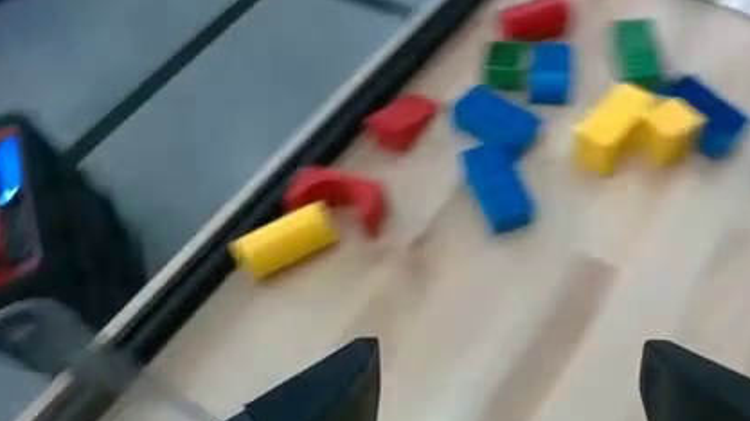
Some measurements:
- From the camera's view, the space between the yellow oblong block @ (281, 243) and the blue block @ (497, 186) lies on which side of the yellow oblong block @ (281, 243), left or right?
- right
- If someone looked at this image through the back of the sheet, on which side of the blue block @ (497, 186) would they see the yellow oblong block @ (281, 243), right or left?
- right
